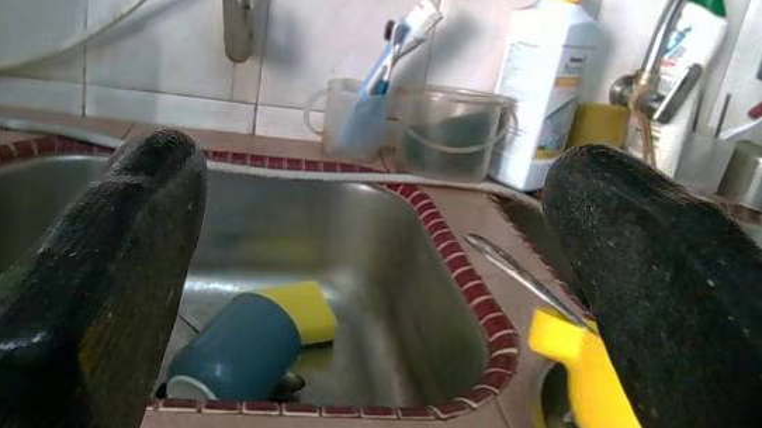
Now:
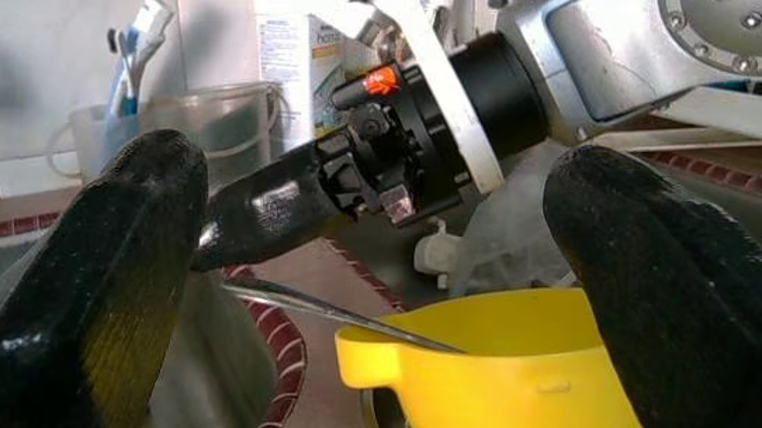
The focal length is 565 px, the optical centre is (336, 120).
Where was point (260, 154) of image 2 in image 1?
[482, 160]
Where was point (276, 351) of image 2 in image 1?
[488, 333]
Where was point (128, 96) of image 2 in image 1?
[384, 79]
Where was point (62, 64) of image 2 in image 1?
[333, 38]
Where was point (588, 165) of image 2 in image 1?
on the gripper
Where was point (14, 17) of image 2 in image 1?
out of view
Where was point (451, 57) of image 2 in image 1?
moved
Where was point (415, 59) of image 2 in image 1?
moved
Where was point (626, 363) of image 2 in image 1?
on the gripper
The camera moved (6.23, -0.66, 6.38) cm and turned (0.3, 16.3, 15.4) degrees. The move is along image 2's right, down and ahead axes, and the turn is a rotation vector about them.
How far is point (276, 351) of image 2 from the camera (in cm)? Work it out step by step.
In image 1: (488, 333)
Lens distortion: small
Corrected for the turn = (488, 333) rotated by (-0.3, -16.3, -15.4) degrees = (374, 301)
Shift in x = 374 − 276 = 98 px
Pixels from centre = 374 − 336 = 38 px
Depth = (focal length × move right − pixels from centre × move ahead) / shift = (565 × 6.23 − 38 × 6.38) / 98 = (3519.95 − 242.44) / 98 = 3277.51 / 98 = 33.4 cm
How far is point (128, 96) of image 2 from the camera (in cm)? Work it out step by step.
In image 1: (384, 79)
Lens distortion: small
Corrected for the turn = (384, 79) rotated by (-0.3, -16.3, -15.4) degrees = (211, 92)
Shift in x = 211 − 128 = 83 px
Pixels from centre = 211 − 336 = -125 px
Depth = (focal length × move right − pixels from centre × move ahead) / shift = (565 × 6.23 − (-125) × 6.38) / 83 = (3519.95 − (-797.5)) / 83 = 4317.45 / 83 = 52.0 cm
